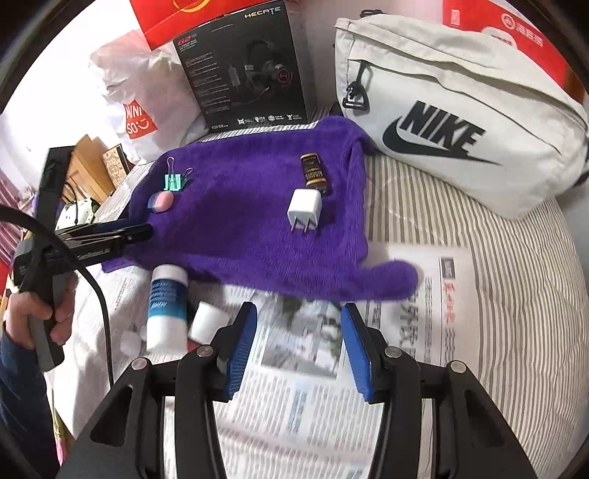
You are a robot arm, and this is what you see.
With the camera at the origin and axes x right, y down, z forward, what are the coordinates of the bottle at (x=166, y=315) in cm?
-10.5, 5.1, 15.3
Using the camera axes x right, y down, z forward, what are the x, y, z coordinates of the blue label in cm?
-10.9, 3.6, 16.4
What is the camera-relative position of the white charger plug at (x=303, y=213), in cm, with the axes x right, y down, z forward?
0.4, -3.4, 20.5
